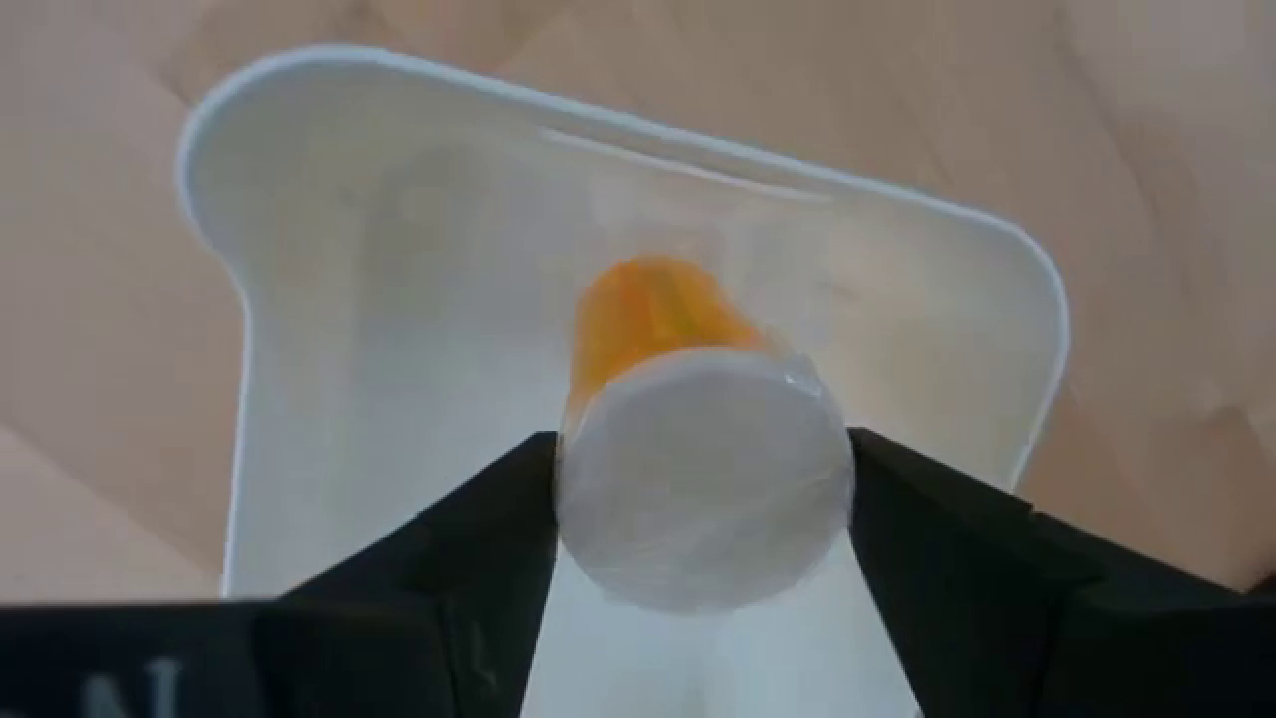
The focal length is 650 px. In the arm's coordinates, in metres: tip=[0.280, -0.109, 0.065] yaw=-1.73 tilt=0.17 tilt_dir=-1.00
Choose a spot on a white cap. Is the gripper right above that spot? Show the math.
White cap: at (706, 469)
Going straight down, the gripper lands at: (700, 470)
Gap right in the image ≈ -0.002 m
Gap up in the image ≈ 0.007 m
Image right, in the arm's axes = (cos(yaw), sin(yaw)) = (cos(-1.73), sin(-1.73)) = (-0.159, -0.987)
Image up, in the arm's axes = (-sin(yaw), cos(yaw)) = (0.987, -0.159)
Move = gap right × image right + gap up × image up = -0.002 × (-0.159, -0.987) + 0.007 × (0.987, -0.159) = (0.007, 0.001) m
New position = tip + move = (0.280, -0.109) + (0.007, 0.001) = (0.287, -0.108) m
Length of the move = √(0.007² + 0.001²) = 0.007 m
Lined up (within 0.02 m)? 0.007 < 0.02, so yes
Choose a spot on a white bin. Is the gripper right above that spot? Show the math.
White bin: at (405, 186)
Going straight down, the gripper lands at: (700, 470)
Gap right in the image ≈ -0.059 m
Gap up in the image ≈ 0.047 m
Image right, in the arm's axes = (cos(yaw), sin(yaw)) = (cos(-1.73), sin(-1.73)) = (-0.159, -0.987)
Image up, in the arm's axes = (-sin(yaw), cos(yaw)) = (0.987, -0.159)
Move = gap right × image right + gap up × image up = -0.059 × (-0.159, -0.987) + 0.047 × (0.987, -0.159) = (0.056, 0.051) m
New position = tip + move = (0.280, -0.109) + (0.056, 0.051) = (0.336, -0.058) m
Length of the move = √(0.056² + 0.051²) = 0.076 m
Lined up (within 0.02 m)? 0.076 ≥ 0.02, so no
